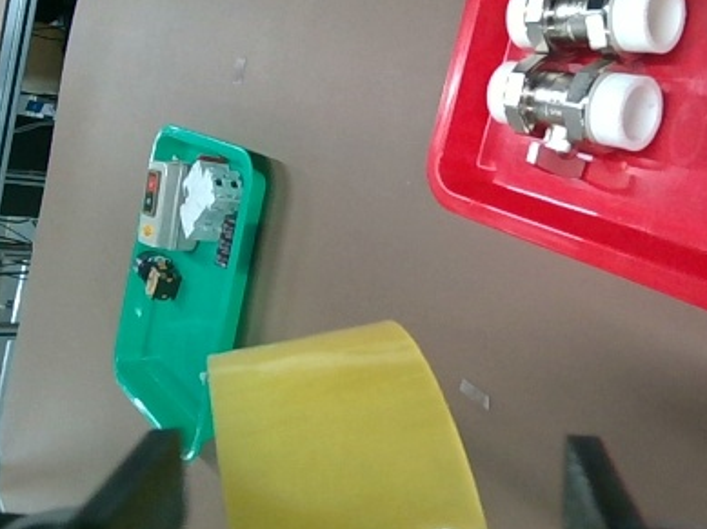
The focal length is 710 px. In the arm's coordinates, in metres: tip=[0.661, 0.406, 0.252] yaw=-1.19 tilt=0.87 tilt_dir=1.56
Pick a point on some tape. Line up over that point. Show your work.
Tape: pixel (357, 488)
Going straight down, the gripper lands at: (379, 455)
Error right in the image ≈ 0.005 m (measured in the arm's xy plane; from this camera angle, the point appears left of the landing spot)
Error up in the image ≈ -0.005 m
Image right, in the arm's axes = (cos(yaw), sin(yaw)) = (cos(-1.19), sin(-1.19)) = (0.372, -0.928)
Image up, in the arm's axes = (-sin(yaw), cos(yaw)) = (0.928, 0.372)
Move = error right × image right + error up × image up = 0.005 × (0.372, -0.928) + (-0.005) × (0.928, 0.372) = (-0.003, -0.007) m
Goal = tip + move = (0.661, 0.406) + (-0.003, -0.007) = (0.658, 0.399) m
Length of the move = √((-0.003)² + (-0.007)²) = 0.008 m
Lined up to begin with (within 0.02 m)? 0.008 < 0.02, so yes
